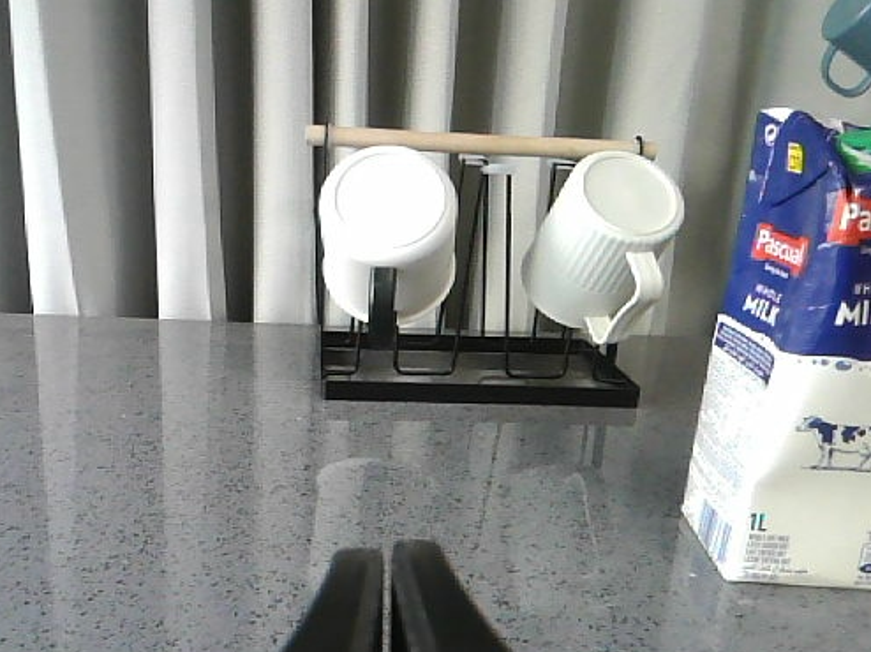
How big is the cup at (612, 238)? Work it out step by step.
Real size ≈ 11.8 cm
Endpoints: (564, 324), (655, 164)
Size in the image = √((655 − 564)² + (324 − 164)²) = 184 px
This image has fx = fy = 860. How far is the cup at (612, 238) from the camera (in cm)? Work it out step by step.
Depth = focal length × real size ÷ size in the image = 860 × 11.8 ÷ 184 = 55.2 cm
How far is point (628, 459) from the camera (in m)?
0.52
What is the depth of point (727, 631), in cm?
35.5
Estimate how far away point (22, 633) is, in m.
0.33
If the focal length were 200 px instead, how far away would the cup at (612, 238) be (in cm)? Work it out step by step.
Depth = focal length × real size ÷ size in the image = 200 × 11.8 ÷ 184 = 12.8 cm
